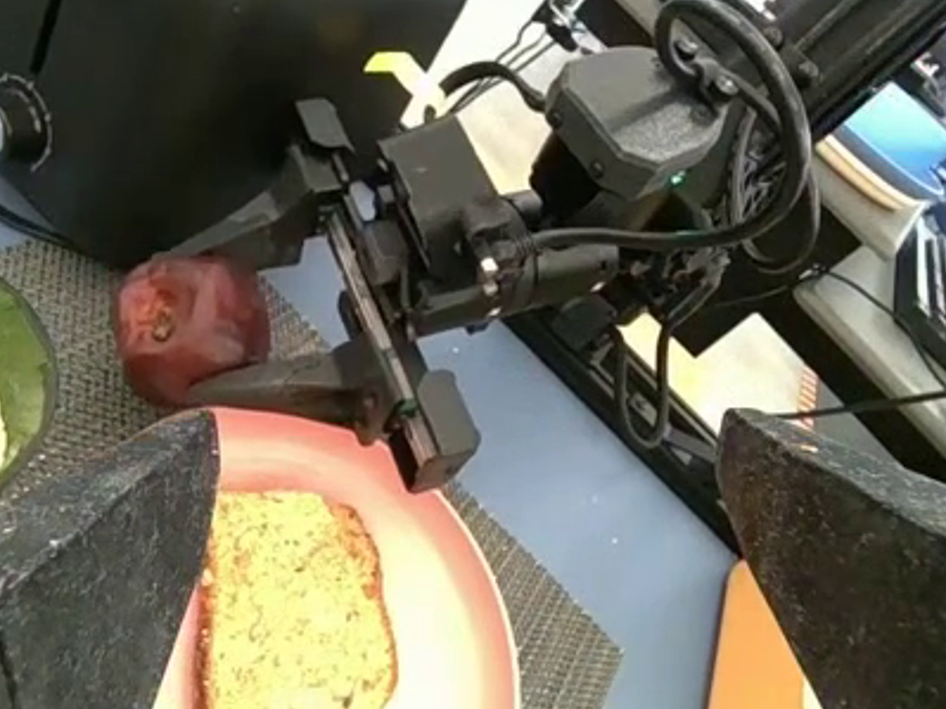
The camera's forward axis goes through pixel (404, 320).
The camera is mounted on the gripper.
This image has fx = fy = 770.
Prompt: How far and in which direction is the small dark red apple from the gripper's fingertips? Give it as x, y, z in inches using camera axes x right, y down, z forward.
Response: (-3.7, -0.9, 7.4)

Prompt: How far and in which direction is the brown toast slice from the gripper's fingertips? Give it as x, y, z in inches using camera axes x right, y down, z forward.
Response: (-2.1, 4.1, 7.4)

